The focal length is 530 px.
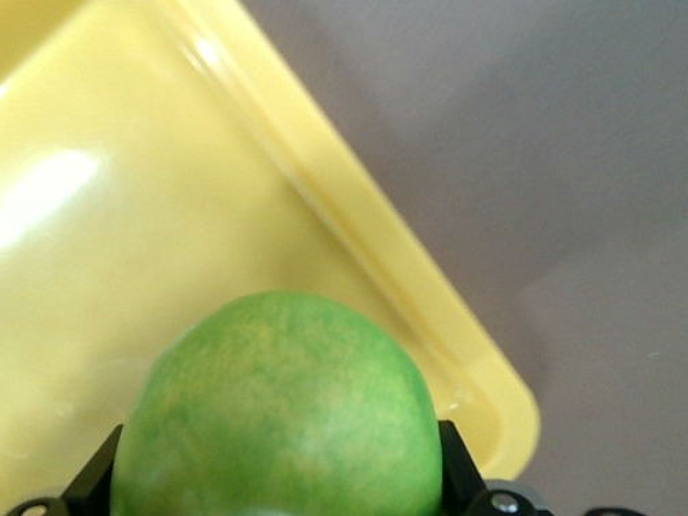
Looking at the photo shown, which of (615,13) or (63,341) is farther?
(63,341)

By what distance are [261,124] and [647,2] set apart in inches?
5.58

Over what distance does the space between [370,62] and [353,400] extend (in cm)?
12.4

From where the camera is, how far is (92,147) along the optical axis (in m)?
0.185

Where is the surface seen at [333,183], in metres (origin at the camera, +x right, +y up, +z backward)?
(-0.004, 0.023, -0.164)

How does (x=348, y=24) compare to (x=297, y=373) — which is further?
(x=348, y=24)

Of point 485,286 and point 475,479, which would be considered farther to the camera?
point 485,286

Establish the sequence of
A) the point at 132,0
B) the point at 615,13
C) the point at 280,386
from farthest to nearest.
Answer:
1. the point at 615,13
2. the point at 132,0
3. the point at 280,386

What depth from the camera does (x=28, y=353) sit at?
0.707 feet

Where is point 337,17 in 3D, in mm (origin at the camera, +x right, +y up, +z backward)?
(-3, 83, -180)

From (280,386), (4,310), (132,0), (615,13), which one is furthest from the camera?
(4,310)

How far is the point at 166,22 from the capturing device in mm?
169

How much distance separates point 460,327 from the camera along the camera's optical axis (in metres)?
0.189

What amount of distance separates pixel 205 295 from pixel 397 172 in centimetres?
9.0

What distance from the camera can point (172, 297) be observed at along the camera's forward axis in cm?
21.1

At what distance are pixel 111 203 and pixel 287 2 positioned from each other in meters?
0.097

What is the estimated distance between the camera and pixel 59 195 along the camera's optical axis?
0.191 metres

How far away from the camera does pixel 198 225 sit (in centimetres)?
20.0

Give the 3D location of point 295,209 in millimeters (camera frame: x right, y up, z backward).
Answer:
(-18, 18, -200)

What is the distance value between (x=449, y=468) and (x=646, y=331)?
15.8 cm

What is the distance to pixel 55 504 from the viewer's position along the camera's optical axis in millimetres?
108

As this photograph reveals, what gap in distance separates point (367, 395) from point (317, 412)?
0.012 m

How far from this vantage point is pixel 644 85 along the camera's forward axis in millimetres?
198
